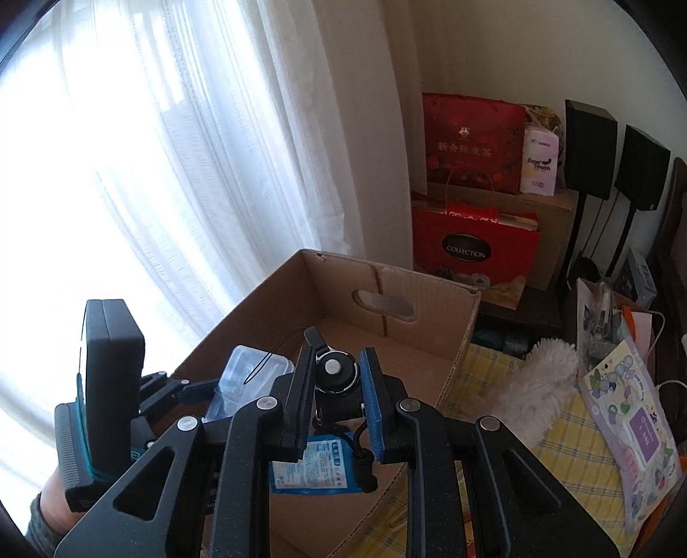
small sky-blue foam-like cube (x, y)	not in view
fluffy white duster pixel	column 541, row 378
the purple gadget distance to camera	not in this picture
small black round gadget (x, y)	column 335, row 371
